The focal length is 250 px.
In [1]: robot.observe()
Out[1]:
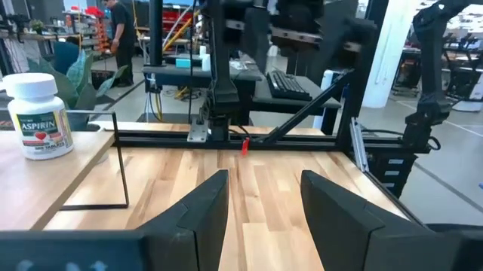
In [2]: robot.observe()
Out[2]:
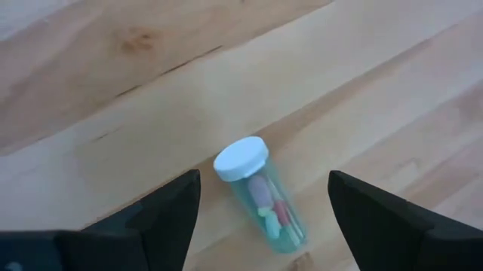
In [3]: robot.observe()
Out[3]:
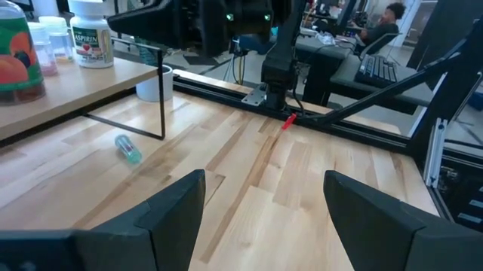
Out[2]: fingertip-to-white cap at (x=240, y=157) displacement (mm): left: 12 / up: 8 / forward: 6
